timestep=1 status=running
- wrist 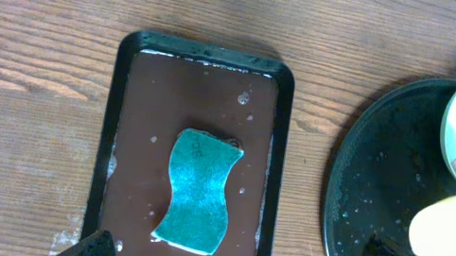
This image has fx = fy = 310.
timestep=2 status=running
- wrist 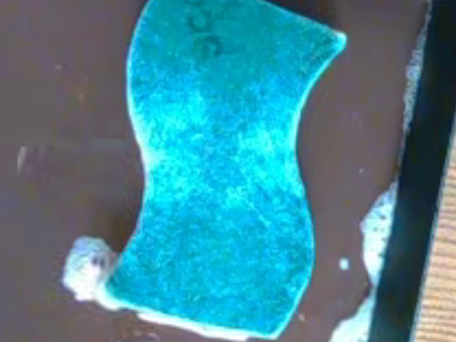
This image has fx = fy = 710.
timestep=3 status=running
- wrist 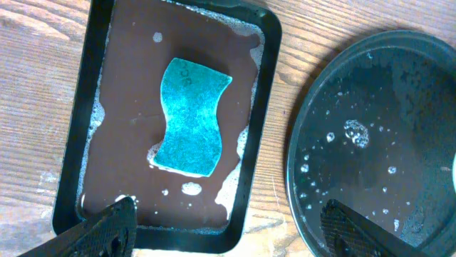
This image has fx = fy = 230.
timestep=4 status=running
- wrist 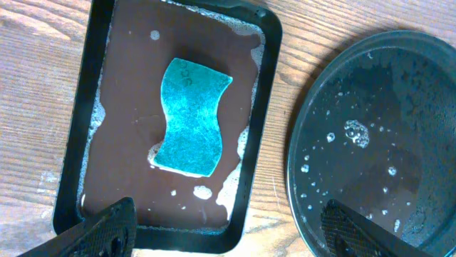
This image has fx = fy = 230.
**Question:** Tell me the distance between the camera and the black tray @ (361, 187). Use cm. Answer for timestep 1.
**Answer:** 37.3 cm

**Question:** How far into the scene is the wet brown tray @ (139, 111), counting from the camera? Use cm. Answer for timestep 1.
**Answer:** 34.4 cm

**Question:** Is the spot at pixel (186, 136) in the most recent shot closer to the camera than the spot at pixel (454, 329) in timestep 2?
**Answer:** yep

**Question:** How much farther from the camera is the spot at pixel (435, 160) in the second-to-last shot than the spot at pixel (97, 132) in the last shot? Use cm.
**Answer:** 10.8 cm

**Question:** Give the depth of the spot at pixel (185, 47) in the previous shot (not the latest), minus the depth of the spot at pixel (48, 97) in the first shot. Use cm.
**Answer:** -7.0 cm

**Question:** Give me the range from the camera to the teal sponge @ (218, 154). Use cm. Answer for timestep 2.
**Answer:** 25.1 cm

